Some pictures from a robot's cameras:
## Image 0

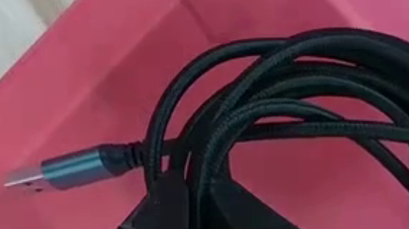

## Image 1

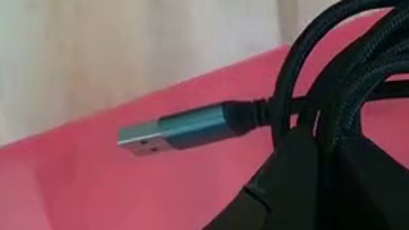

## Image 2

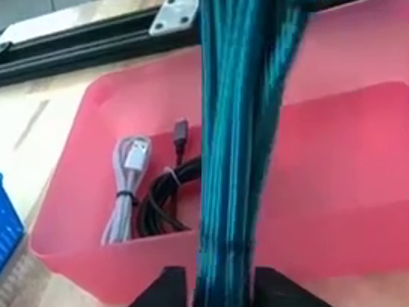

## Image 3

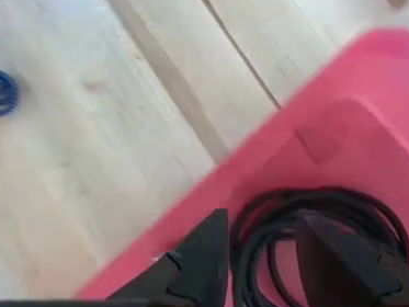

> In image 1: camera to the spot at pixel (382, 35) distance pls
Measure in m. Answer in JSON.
{"value_m": 0.108}
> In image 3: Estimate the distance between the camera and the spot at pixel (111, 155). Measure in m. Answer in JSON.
{"value_m": 0.204}
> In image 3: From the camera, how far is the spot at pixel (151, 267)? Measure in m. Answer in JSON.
{"value_m": 0.069}
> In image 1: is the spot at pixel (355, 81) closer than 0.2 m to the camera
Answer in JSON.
{"value": true}
